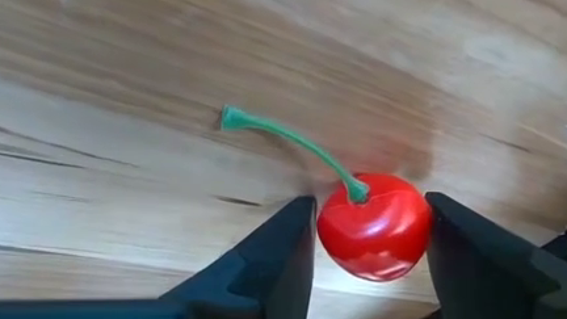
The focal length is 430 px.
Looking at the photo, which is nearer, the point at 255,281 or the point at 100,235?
the point at 255,281

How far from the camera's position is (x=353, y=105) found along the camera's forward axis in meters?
0.090

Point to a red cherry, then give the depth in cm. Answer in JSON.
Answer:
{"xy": [374, 223], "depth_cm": 9.2}

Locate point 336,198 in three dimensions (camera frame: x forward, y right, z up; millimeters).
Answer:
(101, 13, -9)

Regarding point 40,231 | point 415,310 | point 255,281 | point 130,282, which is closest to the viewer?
point 255,281

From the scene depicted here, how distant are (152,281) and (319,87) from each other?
3.53 inches

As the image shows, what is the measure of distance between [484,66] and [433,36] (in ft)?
0.051

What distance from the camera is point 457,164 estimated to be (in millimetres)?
108

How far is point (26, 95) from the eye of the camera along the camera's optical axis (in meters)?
0.083

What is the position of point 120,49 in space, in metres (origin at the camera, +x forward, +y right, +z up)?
(0.077, -0.028, 0.019)

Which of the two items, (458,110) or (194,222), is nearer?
(458,110)

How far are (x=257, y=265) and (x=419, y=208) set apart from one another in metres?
0.043

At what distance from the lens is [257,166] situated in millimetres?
103

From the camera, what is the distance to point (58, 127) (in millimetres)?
90

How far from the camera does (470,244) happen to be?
0.246ft

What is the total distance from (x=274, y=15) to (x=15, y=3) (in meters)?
0.041

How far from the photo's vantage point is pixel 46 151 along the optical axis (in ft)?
0.310

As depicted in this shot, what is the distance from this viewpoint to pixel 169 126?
9.1 centimetres
